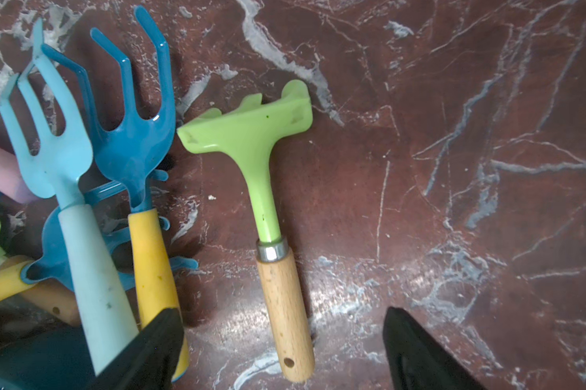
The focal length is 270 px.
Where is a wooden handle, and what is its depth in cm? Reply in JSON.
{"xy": [278, 274], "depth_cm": 15.5}
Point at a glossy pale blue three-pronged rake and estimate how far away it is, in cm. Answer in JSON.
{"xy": [51, 169], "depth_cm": 17.7}
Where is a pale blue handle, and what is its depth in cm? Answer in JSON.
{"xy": [110, 327], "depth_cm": 15.5}
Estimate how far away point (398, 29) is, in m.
0.155
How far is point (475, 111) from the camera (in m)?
0.152
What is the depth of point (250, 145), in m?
0.145
